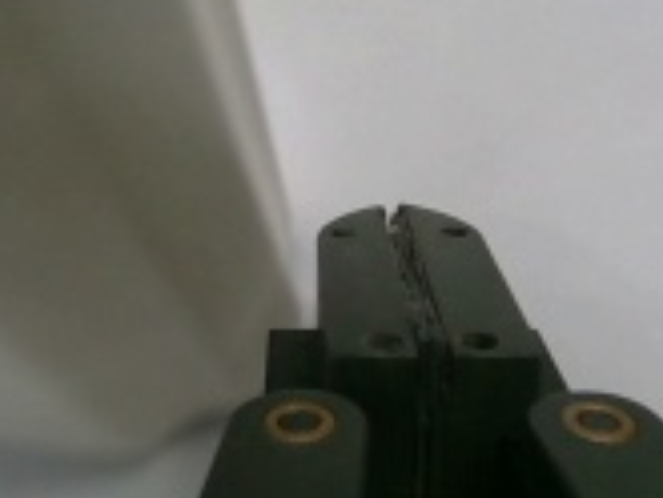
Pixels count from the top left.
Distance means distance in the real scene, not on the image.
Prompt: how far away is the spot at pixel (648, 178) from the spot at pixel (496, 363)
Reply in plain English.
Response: Taking depth into account, the spot at pixel (496, 363) and the spot at pixel (648, 178) are 0.067 m apart.

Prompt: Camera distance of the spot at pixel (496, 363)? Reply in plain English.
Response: The spot at pixel (496, 363) is at a depth of 0.076 m.

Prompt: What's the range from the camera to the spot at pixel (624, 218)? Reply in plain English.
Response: Relative to the camera, the spot at pixel (624, 218) sits at a depth of 0.128 m.

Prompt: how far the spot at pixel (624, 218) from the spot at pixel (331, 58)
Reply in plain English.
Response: Straight-line distance, the spot at pixel (624, 218) to the spot at pixel (331, 58): 0.052 m.

